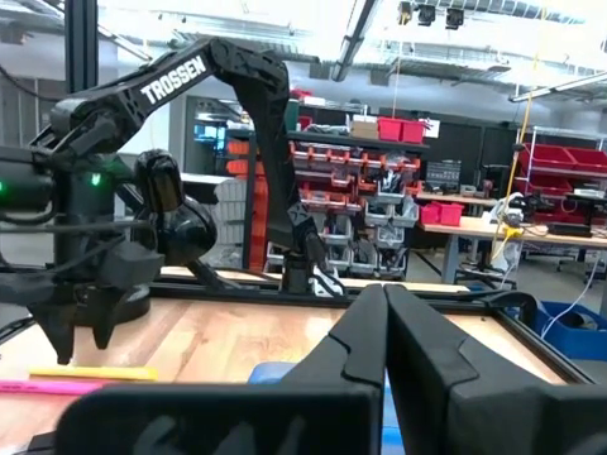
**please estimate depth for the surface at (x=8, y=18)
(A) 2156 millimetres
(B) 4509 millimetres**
B

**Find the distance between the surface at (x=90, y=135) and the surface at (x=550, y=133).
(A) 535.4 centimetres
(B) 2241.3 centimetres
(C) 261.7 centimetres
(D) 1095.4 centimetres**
A

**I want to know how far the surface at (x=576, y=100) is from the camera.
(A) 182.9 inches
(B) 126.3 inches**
A

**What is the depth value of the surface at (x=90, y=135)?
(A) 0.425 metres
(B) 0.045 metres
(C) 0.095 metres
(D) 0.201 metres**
A

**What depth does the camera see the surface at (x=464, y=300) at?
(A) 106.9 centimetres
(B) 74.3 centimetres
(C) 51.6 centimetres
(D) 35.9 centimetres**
B

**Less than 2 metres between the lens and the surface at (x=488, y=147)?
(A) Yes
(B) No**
B

